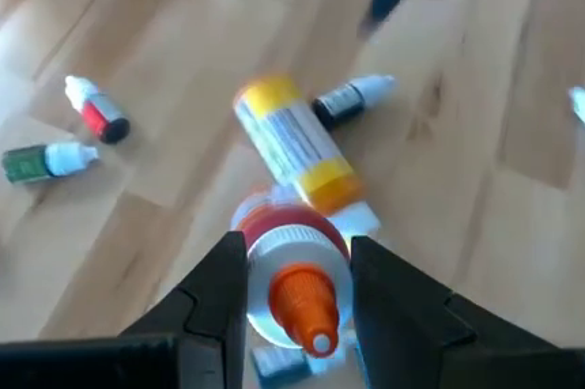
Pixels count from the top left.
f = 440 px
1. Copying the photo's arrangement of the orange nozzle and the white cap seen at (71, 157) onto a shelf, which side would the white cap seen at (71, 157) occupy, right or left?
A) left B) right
A) left
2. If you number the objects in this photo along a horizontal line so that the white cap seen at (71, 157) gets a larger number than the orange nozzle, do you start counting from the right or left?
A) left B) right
B) right
